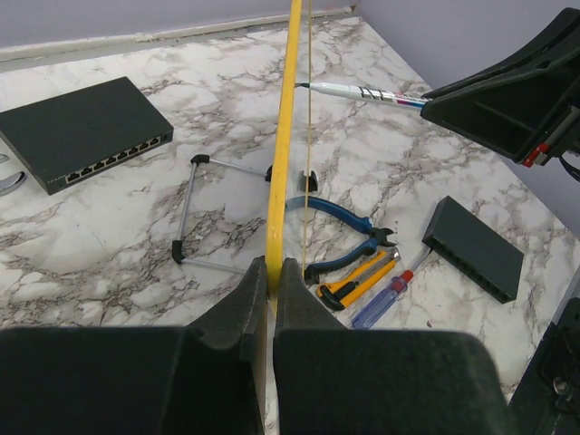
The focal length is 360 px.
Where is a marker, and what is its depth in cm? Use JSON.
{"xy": [353, 92], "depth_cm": 25.6}
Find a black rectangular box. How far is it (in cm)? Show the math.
Position in the image: (69, 136)
Endpoints: (18, 157), (146, 99)
Size in pixels = sqrt((146 - 18)^2 + (157 - 99)^2) = 141 px
Real size ≈ 15.9 cm
Distance = focal length * real size / size in pixels = 360 * 15.9 / 141 = 40.6 cm
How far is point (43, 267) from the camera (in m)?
0.34
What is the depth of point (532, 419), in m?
0.46
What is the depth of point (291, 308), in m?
0.09
